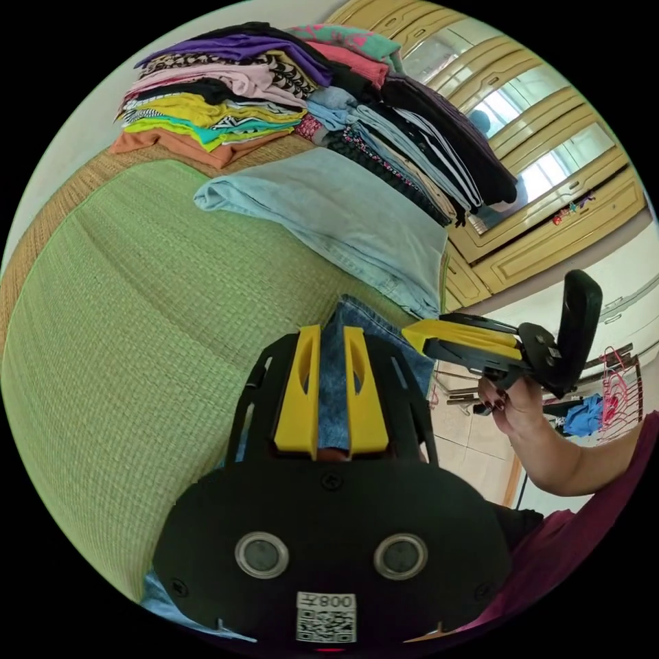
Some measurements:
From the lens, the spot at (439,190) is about 63.6 cm away.
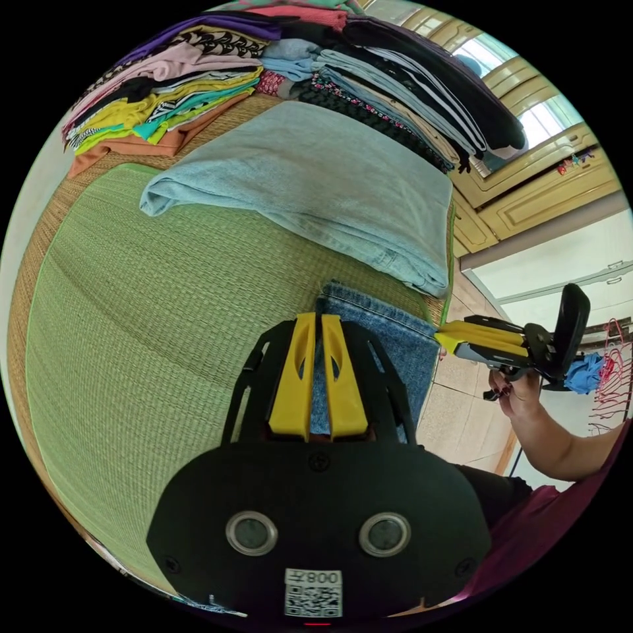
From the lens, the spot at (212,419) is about 27.0 cm away.
